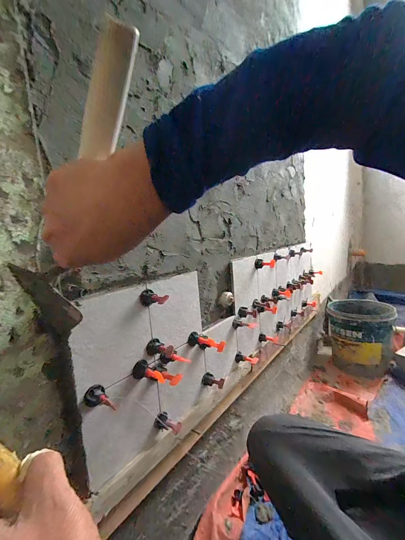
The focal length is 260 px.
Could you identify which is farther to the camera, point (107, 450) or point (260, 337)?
point (260, 337)

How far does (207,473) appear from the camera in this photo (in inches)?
27.13

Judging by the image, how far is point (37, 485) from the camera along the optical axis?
17.0cm

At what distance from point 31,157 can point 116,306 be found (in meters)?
0.239

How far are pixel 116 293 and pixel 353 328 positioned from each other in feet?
4.156

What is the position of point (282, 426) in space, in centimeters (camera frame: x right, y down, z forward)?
(16.2, 31.6, 52.5)

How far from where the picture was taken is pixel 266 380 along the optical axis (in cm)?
97.4

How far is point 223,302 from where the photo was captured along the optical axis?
693mm

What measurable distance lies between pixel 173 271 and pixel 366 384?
4.059 feet

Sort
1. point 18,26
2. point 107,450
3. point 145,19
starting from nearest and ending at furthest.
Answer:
point 18,26
point 107,450
point 145,19

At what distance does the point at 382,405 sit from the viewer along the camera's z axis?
111.4cm

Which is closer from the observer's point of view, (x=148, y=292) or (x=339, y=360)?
(x=148, y=292)

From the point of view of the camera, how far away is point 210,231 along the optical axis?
65.7 centimetres

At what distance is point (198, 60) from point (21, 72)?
17.09 inches

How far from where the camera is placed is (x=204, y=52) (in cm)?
62.7

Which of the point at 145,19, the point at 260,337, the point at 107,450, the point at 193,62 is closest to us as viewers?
the point at 107,450

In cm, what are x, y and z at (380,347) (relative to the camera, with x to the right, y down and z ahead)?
(89.2, 38.6, 130.0)

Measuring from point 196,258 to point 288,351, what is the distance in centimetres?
80.7

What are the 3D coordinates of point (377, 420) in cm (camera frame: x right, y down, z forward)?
(68.4, 59.0, 101.7)

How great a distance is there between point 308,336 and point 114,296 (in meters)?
1.215

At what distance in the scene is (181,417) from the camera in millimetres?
564

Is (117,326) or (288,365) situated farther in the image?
(288,365)

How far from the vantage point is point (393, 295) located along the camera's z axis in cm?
240.8
